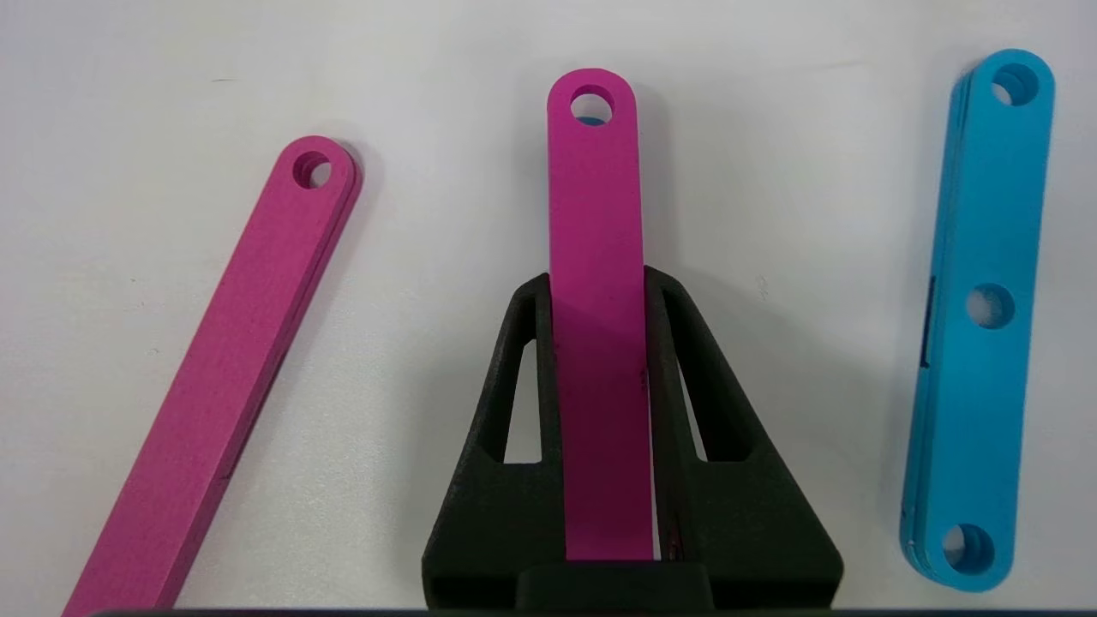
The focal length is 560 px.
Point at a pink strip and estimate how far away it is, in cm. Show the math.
Pixel: (596, 256)
Edges: (553, 316), (644, 313)
Size in pixels = sqrt((644 - 553)**2 + (316 - 313)**2) = 91 px
Real size ~ 1.9 cm
Depth = focal length * real size / size in pixels = 560 * 1.9 / 91 = 11.7 cm
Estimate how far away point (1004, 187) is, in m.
0.120
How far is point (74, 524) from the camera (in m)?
0.127
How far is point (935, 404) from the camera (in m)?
0.115
